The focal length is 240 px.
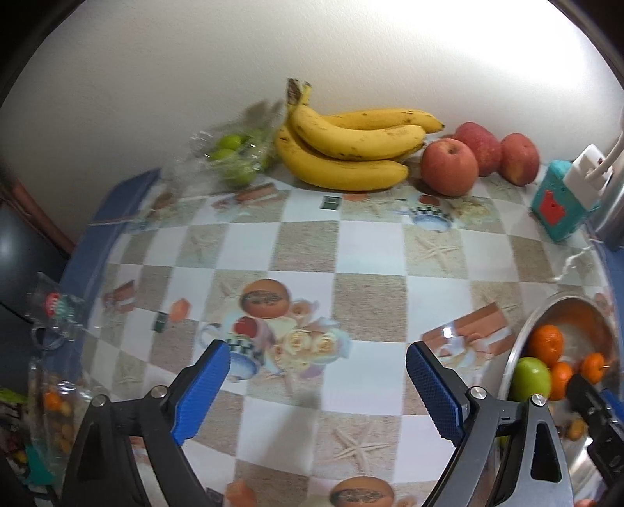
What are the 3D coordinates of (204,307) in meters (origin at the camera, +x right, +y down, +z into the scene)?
(-0.118, 0.035, 0.233)

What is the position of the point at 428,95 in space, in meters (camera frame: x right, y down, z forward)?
(0.168, -0.269, 0.255)

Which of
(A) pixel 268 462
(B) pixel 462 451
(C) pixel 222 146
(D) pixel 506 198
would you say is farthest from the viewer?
(C) pixel 222 146

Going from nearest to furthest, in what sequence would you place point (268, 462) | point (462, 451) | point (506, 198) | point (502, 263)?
point (462, 451), point (268, 462), point (502, 263), point (506, 198)

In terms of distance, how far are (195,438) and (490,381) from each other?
27.6cm

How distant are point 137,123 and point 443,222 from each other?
598 millimetres

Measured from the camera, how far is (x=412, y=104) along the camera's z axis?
0.27 metres

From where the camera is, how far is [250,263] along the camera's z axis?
24.7 cm

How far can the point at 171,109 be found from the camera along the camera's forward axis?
31.6 centimetres

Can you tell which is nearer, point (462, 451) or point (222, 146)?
point (462, 451)

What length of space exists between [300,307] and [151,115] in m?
0.49

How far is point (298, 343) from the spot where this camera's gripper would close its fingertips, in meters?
0.08

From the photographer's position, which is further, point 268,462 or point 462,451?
point 268,462

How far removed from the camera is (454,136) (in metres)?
0.26

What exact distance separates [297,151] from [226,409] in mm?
291

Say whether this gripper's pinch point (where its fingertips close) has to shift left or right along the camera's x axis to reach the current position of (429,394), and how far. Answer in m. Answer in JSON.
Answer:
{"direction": "right", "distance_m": 0.046}

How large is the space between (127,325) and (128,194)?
35.9 centimetres

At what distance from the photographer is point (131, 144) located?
14.56 inches

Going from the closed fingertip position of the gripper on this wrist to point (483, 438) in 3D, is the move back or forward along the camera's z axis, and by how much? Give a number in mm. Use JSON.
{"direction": "back", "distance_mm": 86}

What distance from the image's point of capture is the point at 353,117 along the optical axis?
0.25 m

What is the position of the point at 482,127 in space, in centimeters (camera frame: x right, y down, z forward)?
(23.7, -21.0, 23.1)

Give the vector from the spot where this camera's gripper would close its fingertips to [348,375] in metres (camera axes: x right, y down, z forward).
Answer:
(0.026, 0.048, 0.053)

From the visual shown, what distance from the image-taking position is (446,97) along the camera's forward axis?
0.25 metres

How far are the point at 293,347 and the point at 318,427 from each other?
73mm

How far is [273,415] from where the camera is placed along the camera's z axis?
0.17 m

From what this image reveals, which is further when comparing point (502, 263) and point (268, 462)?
point (502, 263)

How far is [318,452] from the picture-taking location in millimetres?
155
